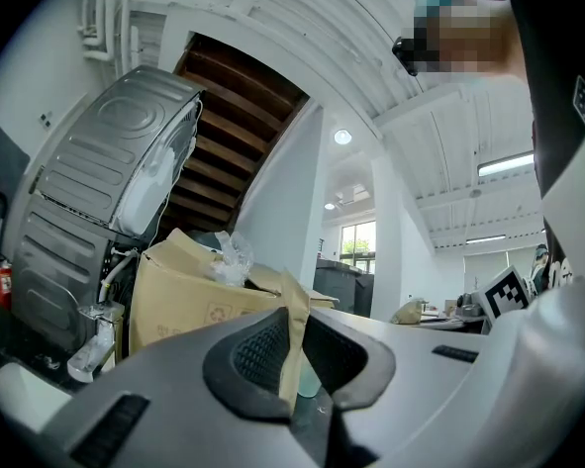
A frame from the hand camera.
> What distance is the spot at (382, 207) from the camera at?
136 cm.
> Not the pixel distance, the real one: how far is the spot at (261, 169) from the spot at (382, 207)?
133 cm.
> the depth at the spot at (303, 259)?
74 cm.
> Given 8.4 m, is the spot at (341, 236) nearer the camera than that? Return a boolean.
True
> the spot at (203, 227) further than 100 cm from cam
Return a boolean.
True
